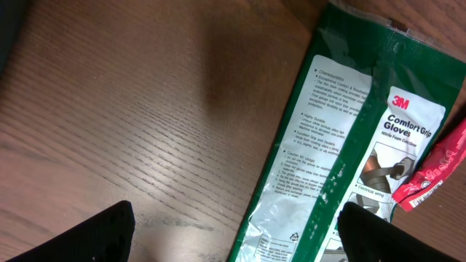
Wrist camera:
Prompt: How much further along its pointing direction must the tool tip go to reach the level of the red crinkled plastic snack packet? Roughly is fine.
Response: The red crinkled plastic snack packet: 10 centimetres.

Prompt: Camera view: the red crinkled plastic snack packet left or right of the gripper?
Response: Going by the photo, right.

